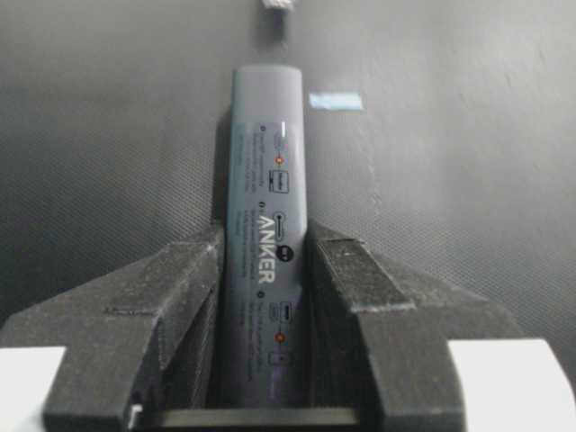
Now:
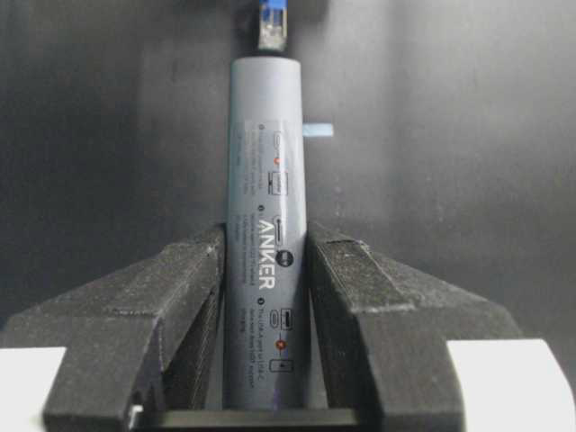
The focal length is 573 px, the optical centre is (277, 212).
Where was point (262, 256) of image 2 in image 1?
moved
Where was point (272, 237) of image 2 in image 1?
moved
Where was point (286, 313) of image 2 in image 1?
moved
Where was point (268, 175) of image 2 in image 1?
moved
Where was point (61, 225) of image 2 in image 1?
out of view
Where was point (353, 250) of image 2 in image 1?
on the gripper
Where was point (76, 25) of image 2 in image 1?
out of view
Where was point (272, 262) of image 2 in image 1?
moved
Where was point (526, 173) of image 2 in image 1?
out of view
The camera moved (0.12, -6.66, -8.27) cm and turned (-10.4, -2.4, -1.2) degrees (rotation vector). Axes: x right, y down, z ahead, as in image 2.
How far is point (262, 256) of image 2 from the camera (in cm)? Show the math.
Same point in image 1: it moved, so can't triangulate
Estimated depth ≈ 14.5 cm
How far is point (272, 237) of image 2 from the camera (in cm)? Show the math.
Same point in image 1: it moved, so can't triangulate
Estimated depth ≈ 14.7 cm
